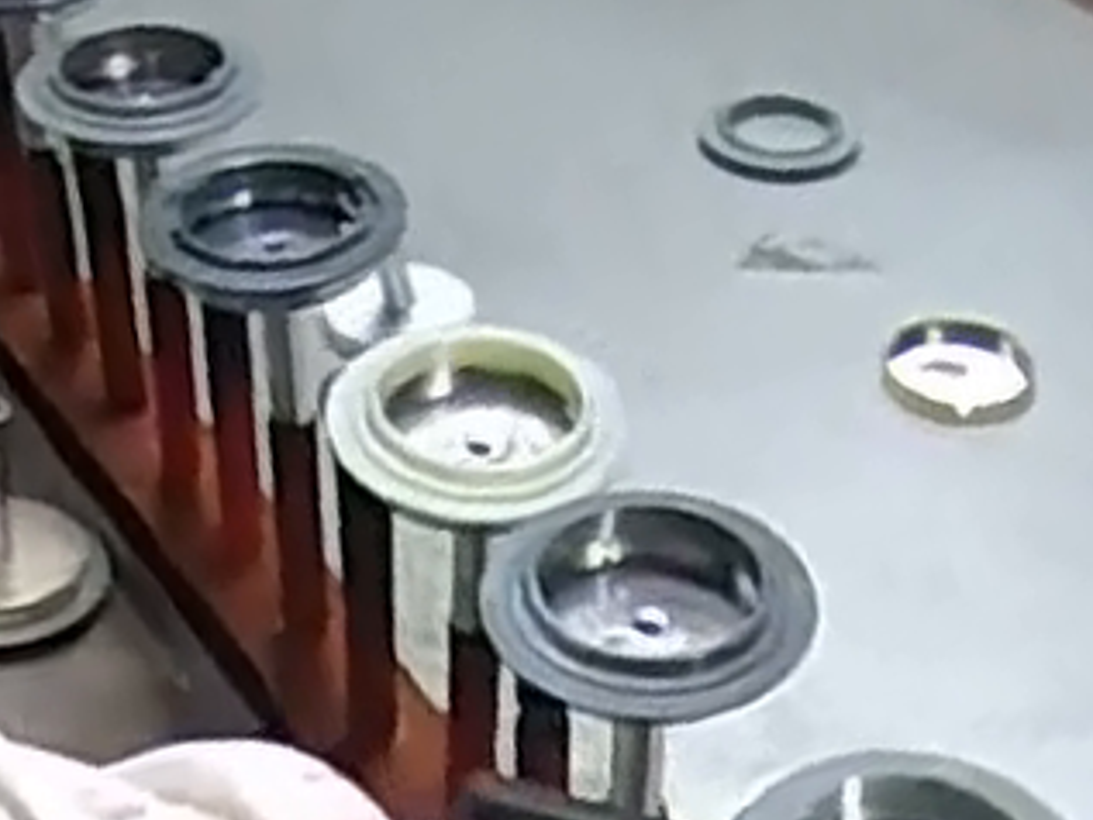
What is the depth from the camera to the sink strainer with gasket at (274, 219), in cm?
69.4
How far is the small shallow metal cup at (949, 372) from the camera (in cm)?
95.3
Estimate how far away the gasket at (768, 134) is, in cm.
111.7
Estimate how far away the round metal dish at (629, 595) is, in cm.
54.3
